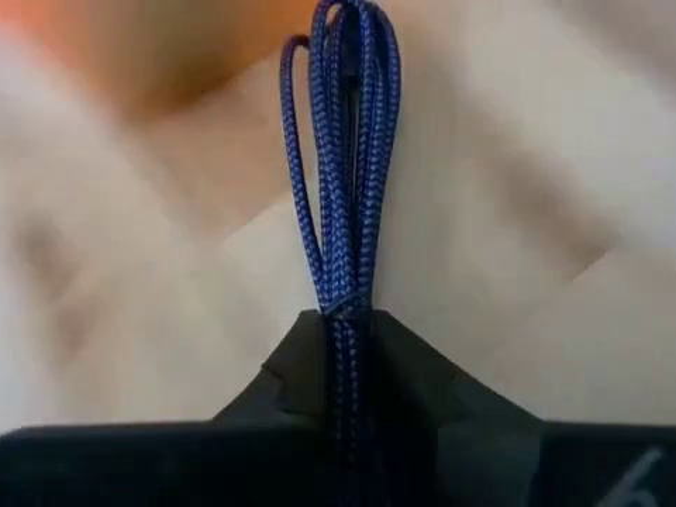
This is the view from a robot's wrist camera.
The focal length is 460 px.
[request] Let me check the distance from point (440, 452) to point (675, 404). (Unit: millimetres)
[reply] 61 mm
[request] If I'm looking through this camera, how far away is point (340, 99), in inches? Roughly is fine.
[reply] 4 in
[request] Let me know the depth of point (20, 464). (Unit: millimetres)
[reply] 34 mm
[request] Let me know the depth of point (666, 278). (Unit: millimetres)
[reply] 99 mm
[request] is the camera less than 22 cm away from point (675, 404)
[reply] Yes
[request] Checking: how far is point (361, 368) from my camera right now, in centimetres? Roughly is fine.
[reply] 9 cm
